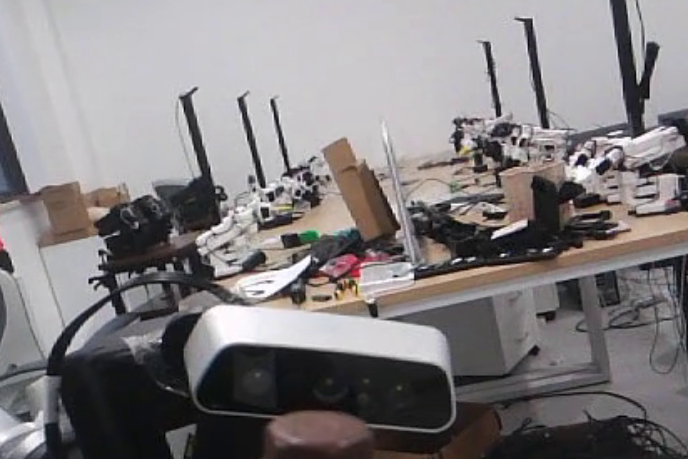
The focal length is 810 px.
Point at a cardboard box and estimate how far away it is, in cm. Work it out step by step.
Pixel: (65, 204)
Endpoints: (58, 186), (72, 231)
Size in the image = sqrt((72 - 58)**2 + (231 - 186)**2) = 47 px
Physical size ~ 25.9 cm
Distance from the camera = focal length * physical size / size in the image = 810 * 25.9 / 47 = 446.4 cm
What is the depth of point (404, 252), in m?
2.05
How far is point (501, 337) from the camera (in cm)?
314.5
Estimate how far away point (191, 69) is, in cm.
471.5
